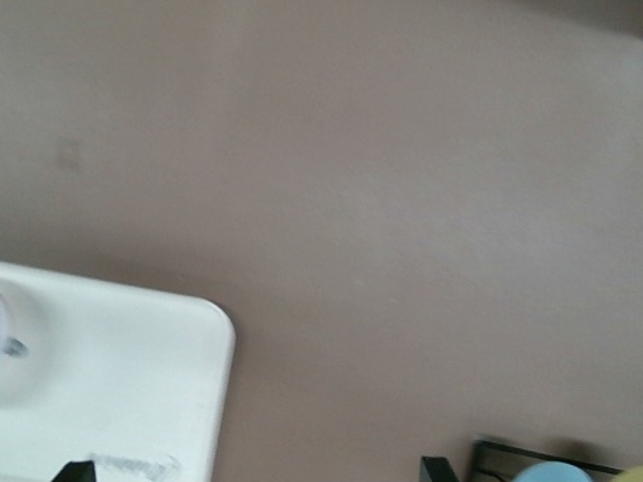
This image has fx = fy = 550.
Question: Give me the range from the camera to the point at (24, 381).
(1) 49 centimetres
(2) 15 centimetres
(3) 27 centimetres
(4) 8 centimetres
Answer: 1

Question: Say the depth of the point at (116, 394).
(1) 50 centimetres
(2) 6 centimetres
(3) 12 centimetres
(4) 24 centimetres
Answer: 1

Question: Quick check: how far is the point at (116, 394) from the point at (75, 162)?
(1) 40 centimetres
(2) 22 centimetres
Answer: 2

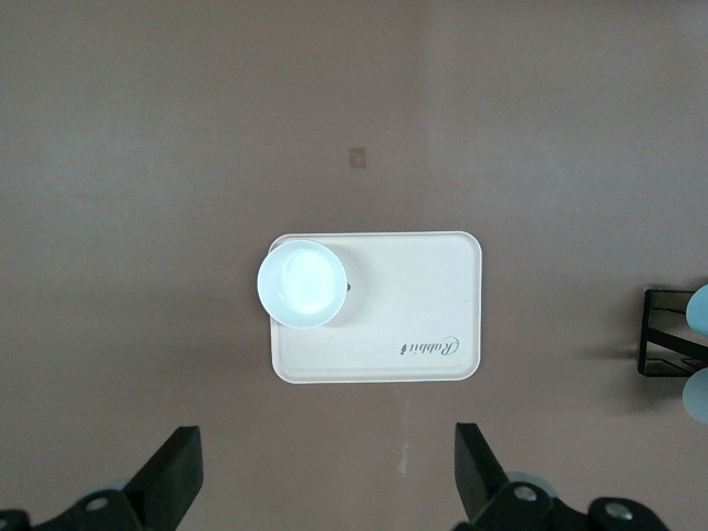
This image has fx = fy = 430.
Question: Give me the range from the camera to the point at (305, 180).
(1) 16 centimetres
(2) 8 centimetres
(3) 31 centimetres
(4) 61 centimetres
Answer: 4

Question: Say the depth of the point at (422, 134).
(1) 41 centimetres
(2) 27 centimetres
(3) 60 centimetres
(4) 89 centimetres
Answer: 3

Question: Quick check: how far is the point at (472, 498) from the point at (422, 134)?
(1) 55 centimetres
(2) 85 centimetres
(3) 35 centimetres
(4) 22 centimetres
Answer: 1

